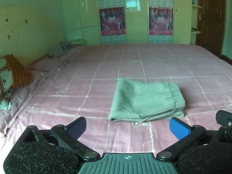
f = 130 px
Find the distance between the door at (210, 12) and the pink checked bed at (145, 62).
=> 236.1 centimetres
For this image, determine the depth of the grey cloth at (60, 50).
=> 119.7 centimetres
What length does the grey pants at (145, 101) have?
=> 29.4 centimetres
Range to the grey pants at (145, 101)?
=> 51.1 centimetres
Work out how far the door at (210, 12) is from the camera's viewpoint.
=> 192.9 centimetres
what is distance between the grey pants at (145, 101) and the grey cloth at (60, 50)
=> 116.7 centimetres
